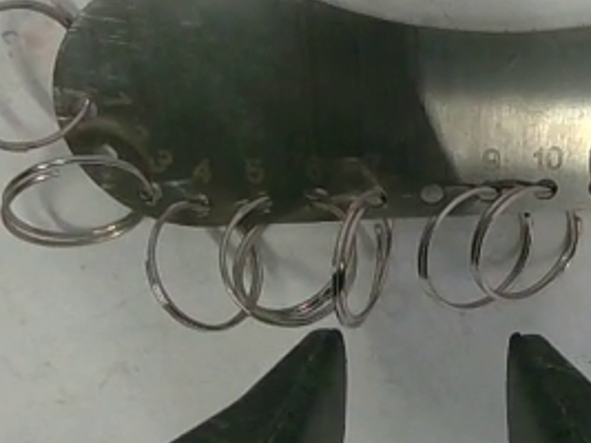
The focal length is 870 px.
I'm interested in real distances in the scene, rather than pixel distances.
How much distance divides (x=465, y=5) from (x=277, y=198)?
0.153 ft

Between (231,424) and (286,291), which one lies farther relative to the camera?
(286,291)

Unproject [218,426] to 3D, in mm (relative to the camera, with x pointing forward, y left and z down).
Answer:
(101, 8, 23)

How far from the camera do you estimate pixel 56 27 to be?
0.146 m

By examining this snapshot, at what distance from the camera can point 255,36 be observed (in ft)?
0.469

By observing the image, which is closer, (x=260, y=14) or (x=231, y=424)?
(x=231, y=424)

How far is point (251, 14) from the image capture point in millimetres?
141

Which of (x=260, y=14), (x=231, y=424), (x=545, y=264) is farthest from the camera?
(x=545, y=264)

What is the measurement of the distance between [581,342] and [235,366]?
0.070 m

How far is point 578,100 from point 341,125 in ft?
0.134

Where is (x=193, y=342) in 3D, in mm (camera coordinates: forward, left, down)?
(175, 19, 23)

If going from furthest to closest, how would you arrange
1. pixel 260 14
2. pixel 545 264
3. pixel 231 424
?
pixel 545 264 → pixel 260 14 → pixel 231 424

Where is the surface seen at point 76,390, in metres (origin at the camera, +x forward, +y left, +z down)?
(0.182, 0.043, 0.034)

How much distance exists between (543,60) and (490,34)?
1.0 cm

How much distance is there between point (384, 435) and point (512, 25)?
9.1cm

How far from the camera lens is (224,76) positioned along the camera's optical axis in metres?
0.146

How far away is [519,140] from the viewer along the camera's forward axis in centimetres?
14.9

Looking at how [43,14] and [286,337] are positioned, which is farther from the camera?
[286,337]

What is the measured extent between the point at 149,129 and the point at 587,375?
0.326 ft

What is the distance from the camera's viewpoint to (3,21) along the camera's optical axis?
14.6 cm

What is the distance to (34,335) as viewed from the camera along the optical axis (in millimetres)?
176

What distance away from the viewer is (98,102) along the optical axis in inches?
5.88

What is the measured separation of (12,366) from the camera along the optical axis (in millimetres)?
179
